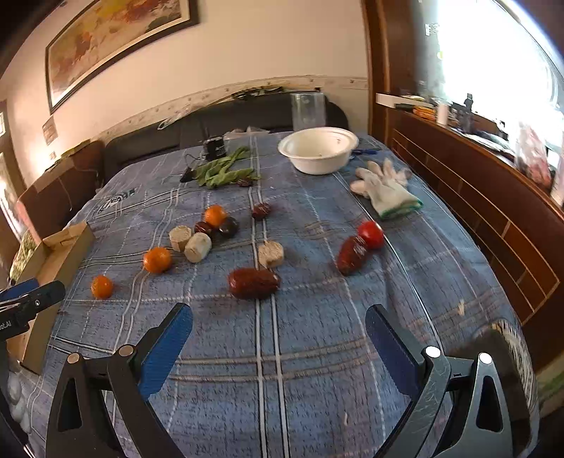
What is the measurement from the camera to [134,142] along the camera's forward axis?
1.204 m

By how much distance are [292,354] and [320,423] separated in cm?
6.1

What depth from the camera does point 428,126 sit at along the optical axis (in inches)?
20.38

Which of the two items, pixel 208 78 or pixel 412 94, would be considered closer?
pixel 412 94

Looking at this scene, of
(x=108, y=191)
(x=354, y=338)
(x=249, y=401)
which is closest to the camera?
(x=249, y=401)

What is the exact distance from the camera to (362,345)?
14.8cm

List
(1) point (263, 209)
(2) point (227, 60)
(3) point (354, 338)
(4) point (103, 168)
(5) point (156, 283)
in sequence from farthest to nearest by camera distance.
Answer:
(4) point (103, 168) > (2) point (227, 60) > (1) point (263, 209) > (5) point (156, 283) > (3) point (354, 338)

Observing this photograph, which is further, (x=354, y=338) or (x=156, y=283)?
(x=156, y=283)

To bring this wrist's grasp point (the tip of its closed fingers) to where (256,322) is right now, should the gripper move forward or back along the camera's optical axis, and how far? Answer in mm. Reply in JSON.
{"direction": "forward", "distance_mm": 49}

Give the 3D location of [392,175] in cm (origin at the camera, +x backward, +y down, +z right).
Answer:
(-32.3, -11.6, 19.5)

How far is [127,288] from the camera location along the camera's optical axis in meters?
0.218

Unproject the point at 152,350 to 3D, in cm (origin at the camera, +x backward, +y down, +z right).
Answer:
(-6.5, 4.1, -4.8)

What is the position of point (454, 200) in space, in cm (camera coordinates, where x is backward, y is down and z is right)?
(-47.0, -12.3, 51.6)

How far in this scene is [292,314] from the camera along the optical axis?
181mm

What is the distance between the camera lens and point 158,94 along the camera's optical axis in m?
1.175

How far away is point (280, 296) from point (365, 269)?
9.0cm

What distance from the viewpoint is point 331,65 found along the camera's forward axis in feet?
3.586

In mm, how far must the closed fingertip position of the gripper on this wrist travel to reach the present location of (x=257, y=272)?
67

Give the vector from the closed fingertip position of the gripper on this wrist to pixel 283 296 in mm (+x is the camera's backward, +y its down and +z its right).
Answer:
(-68, 13, 4)

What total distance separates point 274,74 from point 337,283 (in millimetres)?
1532

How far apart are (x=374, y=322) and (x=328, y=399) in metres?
0.077

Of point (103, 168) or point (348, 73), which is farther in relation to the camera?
point (103, 168)

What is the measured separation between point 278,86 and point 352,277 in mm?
1471

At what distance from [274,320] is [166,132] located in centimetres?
148.5

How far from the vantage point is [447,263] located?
18.7cm

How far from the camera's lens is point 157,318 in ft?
0.610

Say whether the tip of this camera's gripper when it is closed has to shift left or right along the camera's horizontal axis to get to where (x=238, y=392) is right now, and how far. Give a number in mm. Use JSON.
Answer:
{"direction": "left", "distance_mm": 31}
